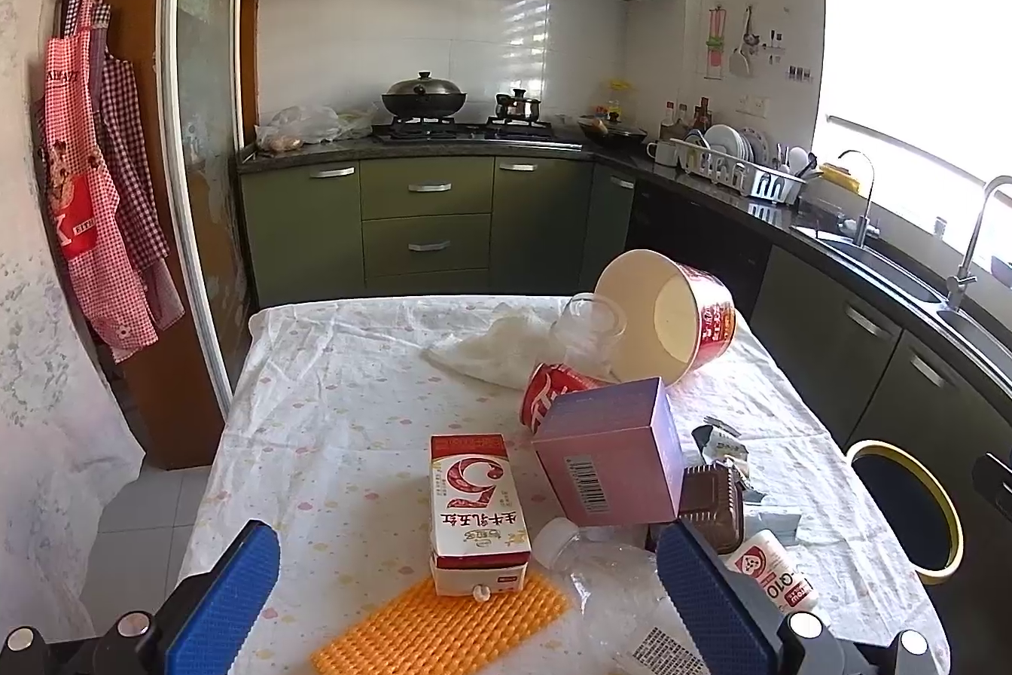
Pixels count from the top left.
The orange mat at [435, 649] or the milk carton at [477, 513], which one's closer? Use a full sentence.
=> Of the milk carton at [477, 513] and the orange mat at [435, 649], the one in front from the camera's view is the orange mat.
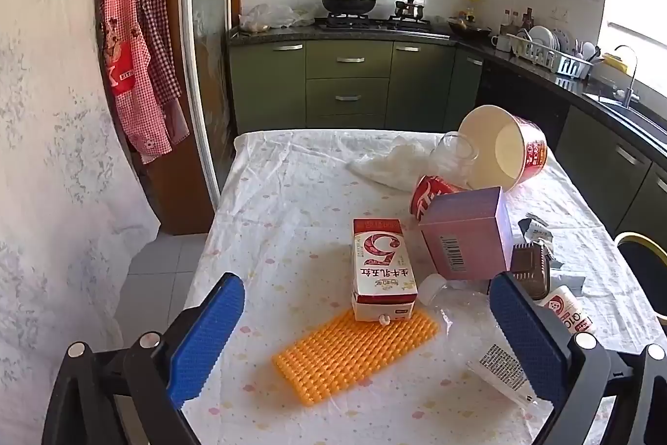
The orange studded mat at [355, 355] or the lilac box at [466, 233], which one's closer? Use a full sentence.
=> Of the lilac box at [466, 233] and the orange studded mat at [355, 355], the one in front from the camera's view is the orange studded mat.
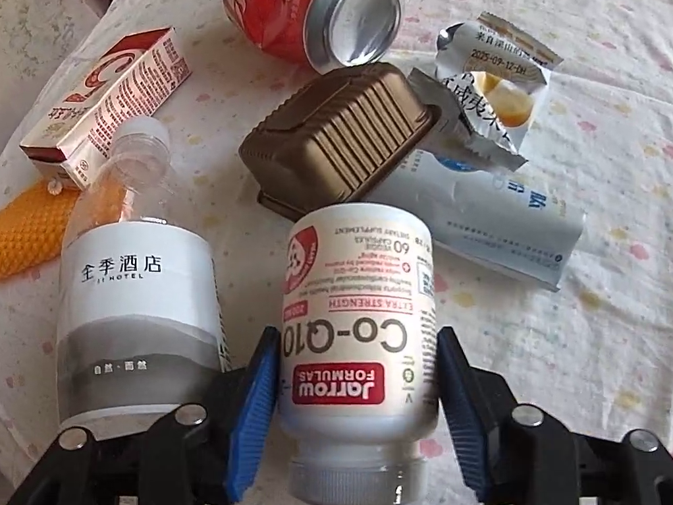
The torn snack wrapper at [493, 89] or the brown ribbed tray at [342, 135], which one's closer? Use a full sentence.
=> Of the brown ribbed tray at [342, 135] and the torn snack wrapper at [493, 89], the one in front from the camera's view is the brown ribbed tray.
